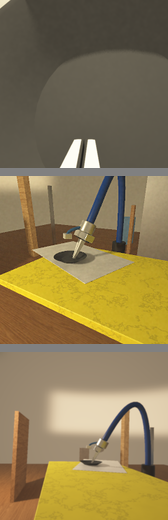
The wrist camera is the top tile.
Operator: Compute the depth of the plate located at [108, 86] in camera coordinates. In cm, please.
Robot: Roughly 10.8 cm
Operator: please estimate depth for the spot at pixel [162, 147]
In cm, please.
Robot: Roughly 10.3 cm
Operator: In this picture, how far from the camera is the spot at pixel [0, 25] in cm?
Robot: Roughly 9.9 cm
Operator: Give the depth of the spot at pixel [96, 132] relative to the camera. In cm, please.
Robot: Roughly 10.7 cm
